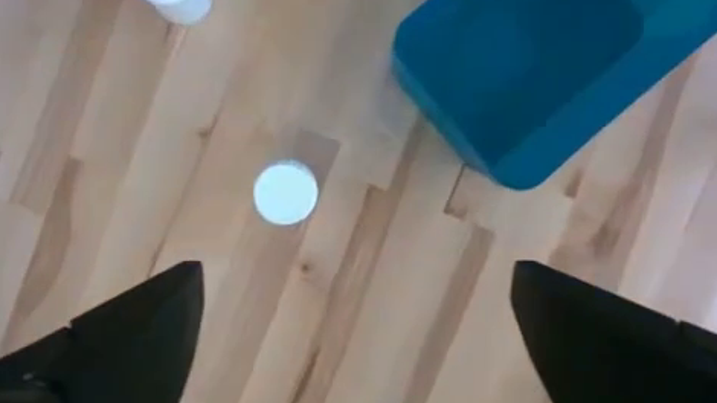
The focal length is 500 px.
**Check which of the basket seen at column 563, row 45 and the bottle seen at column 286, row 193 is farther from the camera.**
The basket.

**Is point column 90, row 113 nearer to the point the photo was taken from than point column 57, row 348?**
No.

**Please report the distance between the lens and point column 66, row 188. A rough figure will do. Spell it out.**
Thirty-three centimetres.

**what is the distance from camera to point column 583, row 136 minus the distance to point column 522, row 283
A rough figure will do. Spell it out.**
Nineteen centimetres.

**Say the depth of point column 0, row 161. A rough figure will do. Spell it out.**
Thirty-three centimetres.

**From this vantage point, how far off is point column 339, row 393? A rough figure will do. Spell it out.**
Thirty-seven centimetres.

